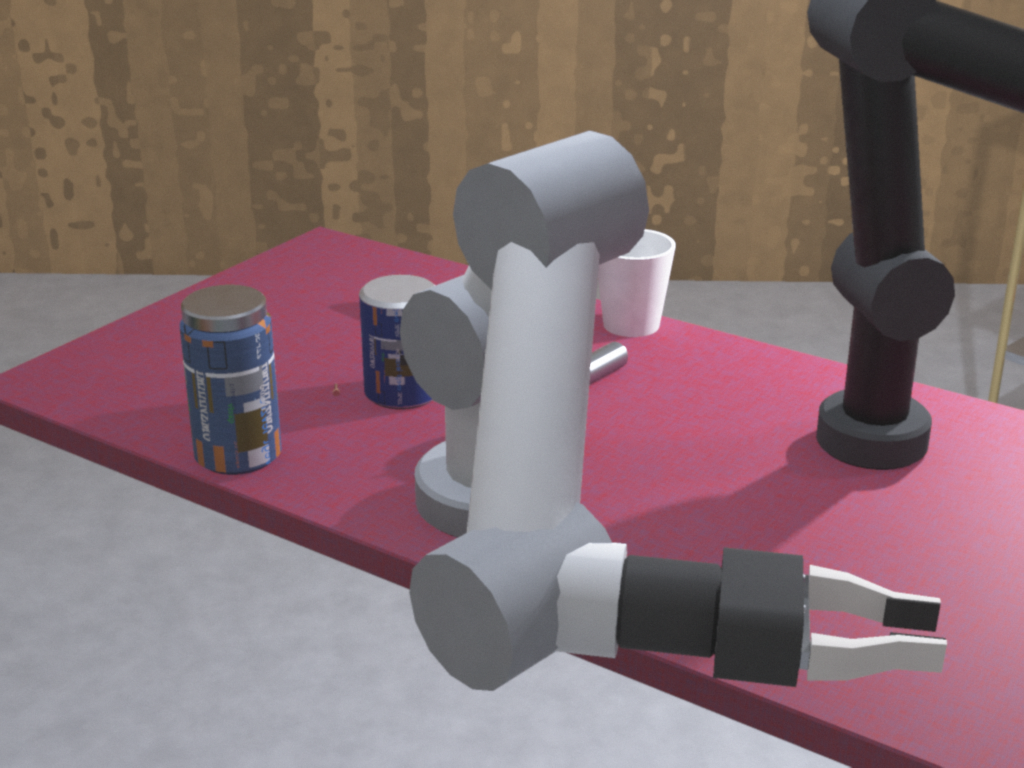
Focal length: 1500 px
How long is it, the jar?
A. 0.95 metres B. 0.53 metres C. 0.29 metres D. 0.16 metres
D. 0.16 metres
Is the jar's width bigger than 0.034 metres?
A. No B. Yes
B. Yes
Tell me how far it is between the jar @ 230,379 and the can @ 385,343.
A. 0.25 metres B. 0.12 metres C. 0.36 metres D. 0.17 metres
D. 0.17 metres
What's the range from the camera to the jar?
A. 1.26 metres B. 0.87 metres C. 0.60 metres
A. 1.26 metres
